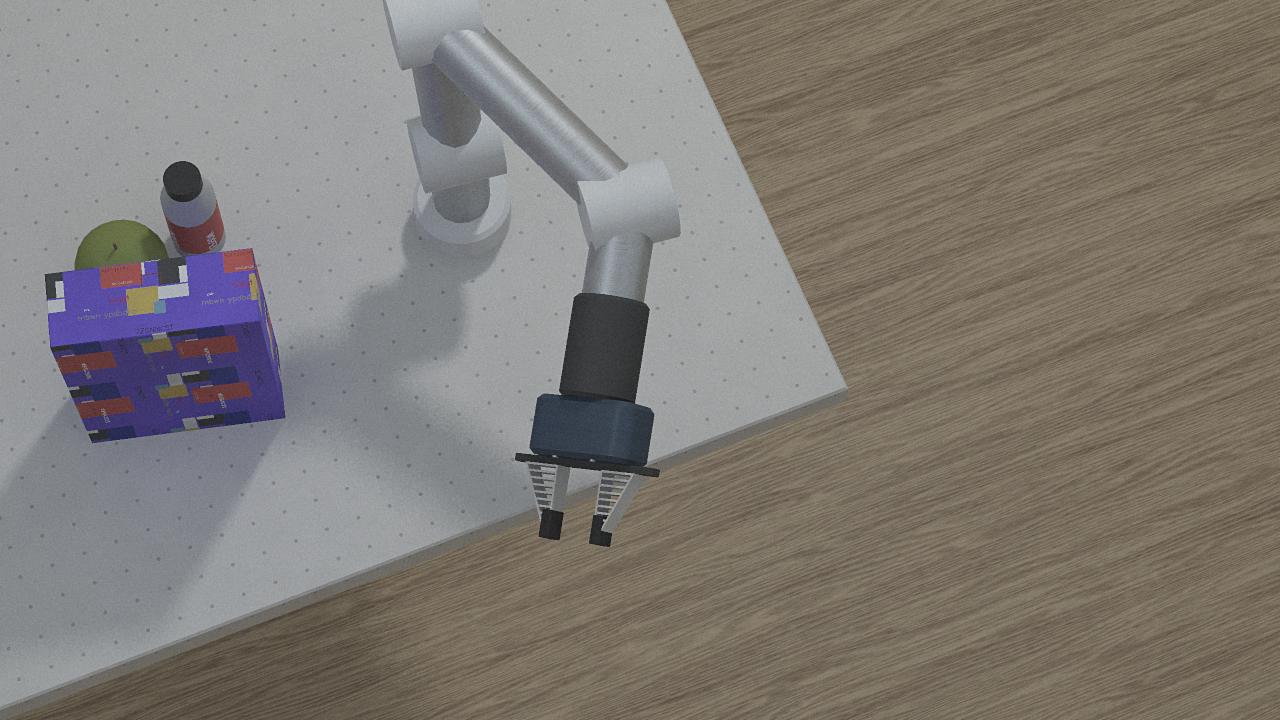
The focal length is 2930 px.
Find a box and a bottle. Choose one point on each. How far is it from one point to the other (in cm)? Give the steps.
Box: at (166, 345), depth ≈ 218.8 cm
Bottle: at (191, 211), depth ≈ 232.8 cm
Difference across the image ≈ 10.7 cm
Depth difference = 232.8 - 218.8 = 14.0 cm
Distance = √(difference across the image² + depth difference²) = √(10.7² + 14.0²) = 17.6 cm
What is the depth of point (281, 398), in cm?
233.1
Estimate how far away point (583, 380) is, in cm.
215.5
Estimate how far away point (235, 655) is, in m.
3.26
